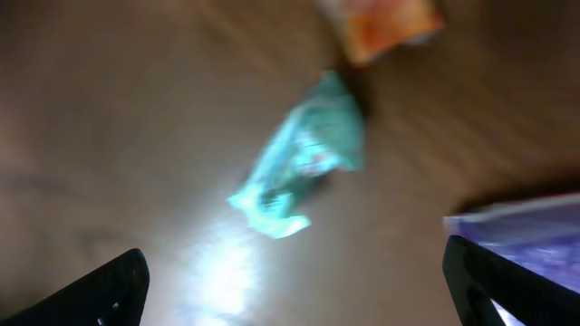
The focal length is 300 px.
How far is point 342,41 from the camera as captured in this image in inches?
8.46

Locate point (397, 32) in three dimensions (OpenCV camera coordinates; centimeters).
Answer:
(6.5, -7.6, 17.2)

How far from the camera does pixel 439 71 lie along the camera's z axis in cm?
20.7

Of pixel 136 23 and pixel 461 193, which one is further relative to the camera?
pixel 136 23

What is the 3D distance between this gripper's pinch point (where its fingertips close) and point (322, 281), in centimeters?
16.0

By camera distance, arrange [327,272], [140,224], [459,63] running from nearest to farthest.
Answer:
[459,63] < [327,272] < [140,224]

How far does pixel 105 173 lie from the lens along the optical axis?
10.15 inches

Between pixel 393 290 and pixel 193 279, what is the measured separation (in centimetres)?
16.8

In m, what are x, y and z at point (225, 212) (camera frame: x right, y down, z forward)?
(-0.052, 0.042, 0.245)

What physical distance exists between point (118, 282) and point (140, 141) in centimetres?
19.3

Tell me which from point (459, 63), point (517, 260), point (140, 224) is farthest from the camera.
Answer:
point (140, 224)

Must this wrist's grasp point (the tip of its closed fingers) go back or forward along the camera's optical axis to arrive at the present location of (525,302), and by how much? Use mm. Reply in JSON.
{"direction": "back", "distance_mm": 31}

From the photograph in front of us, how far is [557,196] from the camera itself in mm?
205

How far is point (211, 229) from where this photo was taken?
9.78 inches

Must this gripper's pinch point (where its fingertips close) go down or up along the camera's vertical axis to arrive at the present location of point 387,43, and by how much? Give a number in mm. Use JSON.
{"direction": "up", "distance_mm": 105}

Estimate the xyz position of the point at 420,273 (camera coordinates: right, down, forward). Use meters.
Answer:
(0.103, 0.087, 0.226)

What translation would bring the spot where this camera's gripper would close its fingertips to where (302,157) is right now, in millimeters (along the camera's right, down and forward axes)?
(10, -38, 102)

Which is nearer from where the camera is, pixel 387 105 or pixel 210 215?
pixel 387 105

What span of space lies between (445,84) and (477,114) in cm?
3.1

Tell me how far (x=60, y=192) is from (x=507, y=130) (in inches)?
14.66

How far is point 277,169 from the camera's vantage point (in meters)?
0.19

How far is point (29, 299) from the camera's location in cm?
28.7

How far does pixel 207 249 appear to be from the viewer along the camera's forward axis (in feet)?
0.82

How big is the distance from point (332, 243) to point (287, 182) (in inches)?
2.90

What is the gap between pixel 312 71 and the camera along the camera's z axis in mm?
221

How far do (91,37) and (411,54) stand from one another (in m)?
0.26
